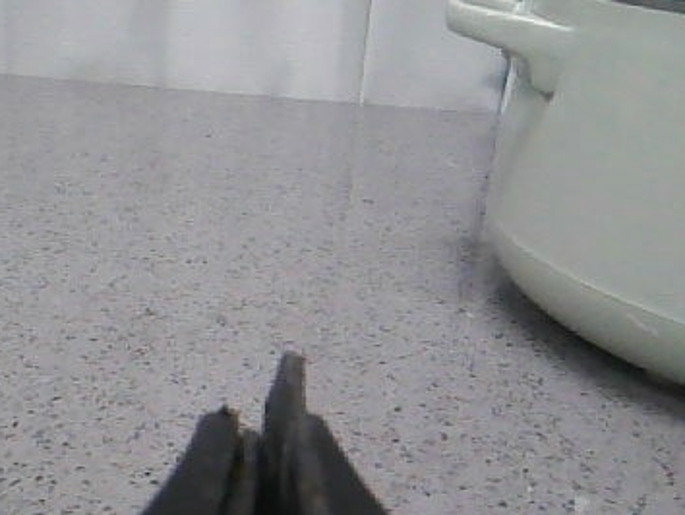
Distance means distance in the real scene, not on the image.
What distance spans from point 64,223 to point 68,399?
16.9 centimetres

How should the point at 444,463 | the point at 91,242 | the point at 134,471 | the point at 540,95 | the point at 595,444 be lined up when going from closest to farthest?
the point at 134,471 → the point at 444,463 → the point at 595,444 → the point at 540,95 → the point at 91,242

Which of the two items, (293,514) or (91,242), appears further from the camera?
(91,242)

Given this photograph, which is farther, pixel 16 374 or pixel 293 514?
pixel 16 374

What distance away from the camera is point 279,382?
0.137 meters

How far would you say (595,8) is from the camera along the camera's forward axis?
333mm

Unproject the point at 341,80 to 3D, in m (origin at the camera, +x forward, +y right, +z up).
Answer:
(0.769, -0.001, 0.143)

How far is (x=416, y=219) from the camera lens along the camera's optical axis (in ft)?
1.673

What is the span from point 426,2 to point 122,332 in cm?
47.9

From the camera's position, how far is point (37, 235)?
1.422 feet

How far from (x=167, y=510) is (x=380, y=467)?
19.8 centimetres

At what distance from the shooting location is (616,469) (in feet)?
0.982

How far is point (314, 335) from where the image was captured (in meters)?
0.364

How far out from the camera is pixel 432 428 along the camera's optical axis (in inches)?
12.19

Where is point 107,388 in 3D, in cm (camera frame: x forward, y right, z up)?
(31.0, -7.8, -4.3)

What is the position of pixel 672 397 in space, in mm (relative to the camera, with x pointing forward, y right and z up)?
(347, 116, -50)

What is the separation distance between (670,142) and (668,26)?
36 mm

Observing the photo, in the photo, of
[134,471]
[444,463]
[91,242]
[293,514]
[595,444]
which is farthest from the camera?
[91,242]

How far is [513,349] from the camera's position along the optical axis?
1.217 feet

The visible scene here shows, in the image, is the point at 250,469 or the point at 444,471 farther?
the point at 444,471

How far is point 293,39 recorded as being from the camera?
0.755m

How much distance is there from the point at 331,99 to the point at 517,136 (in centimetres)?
41.0

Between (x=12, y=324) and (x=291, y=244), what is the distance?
151 millimetres
